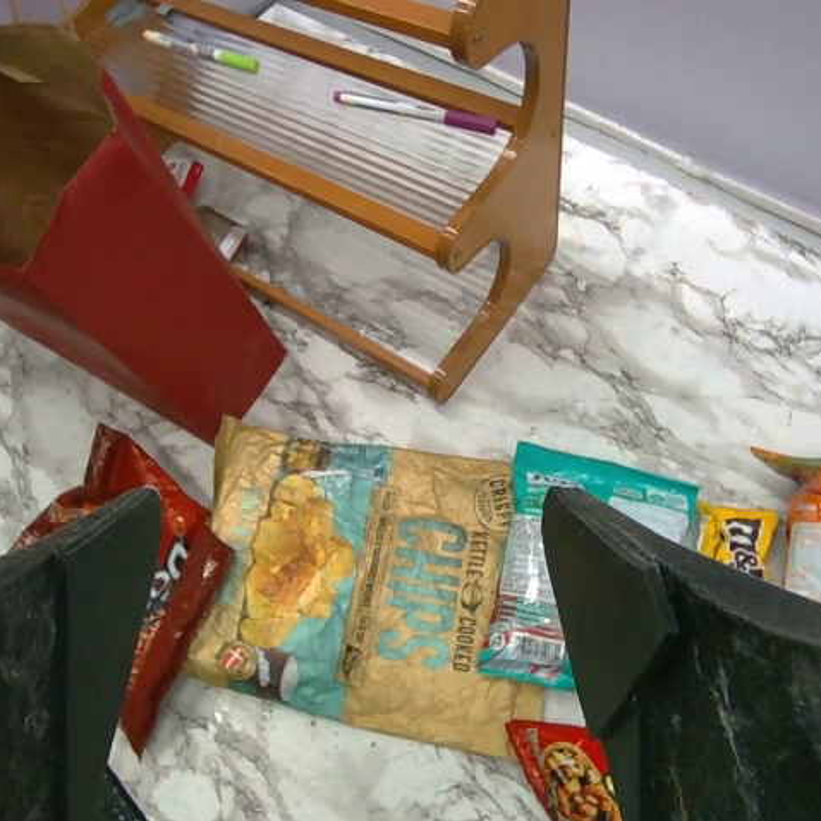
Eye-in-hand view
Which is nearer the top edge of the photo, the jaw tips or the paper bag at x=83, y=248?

The paper bag at x=83, y=248.

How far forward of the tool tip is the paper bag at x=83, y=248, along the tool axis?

26.4 cm.

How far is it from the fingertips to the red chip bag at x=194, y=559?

39.1 cm.

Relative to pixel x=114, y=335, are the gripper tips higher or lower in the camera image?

Lower.

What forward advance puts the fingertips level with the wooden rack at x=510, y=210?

34.8 cm.

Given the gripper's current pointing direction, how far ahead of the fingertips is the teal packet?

8.6 cm.

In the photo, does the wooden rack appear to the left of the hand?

Nope.

